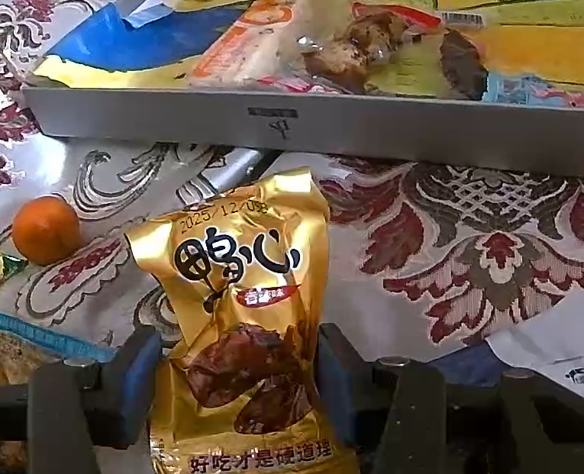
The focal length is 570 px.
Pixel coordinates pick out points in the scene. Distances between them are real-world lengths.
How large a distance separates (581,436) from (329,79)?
0.766 feet

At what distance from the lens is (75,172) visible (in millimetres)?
327

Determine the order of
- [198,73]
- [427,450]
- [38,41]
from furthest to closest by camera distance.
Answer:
1. [38,41]
2. [198,73]
3. [427,450]

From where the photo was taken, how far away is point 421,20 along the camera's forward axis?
32.6 centimetres

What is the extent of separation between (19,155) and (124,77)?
0.274 feet

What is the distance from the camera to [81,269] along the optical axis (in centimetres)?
24.7

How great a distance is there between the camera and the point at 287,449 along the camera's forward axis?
134 millimetres

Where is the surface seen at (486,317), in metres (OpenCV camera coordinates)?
(0.070, 0.029, 0.196)

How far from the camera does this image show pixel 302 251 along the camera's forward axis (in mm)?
155

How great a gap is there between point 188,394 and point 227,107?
157mm

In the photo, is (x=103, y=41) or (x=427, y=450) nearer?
(x=427, y=450)

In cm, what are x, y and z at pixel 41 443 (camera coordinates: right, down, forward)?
(-3.2, 2.7, 6.5)

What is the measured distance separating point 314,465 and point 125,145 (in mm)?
243

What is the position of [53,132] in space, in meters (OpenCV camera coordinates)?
(-0.145, -0.063, 0.323)

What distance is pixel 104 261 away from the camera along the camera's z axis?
0.791 ft

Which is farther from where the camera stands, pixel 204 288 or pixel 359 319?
pixel 359 319

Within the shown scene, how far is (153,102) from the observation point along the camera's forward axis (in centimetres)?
27.3

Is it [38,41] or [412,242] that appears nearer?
[412,242]

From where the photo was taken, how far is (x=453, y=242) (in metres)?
0.213

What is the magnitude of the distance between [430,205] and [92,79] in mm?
227

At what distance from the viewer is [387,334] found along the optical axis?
0.676ft

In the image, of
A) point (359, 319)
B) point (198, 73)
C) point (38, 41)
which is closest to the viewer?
point (359, 319)

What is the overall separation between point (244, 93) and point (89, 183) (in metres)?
0.124
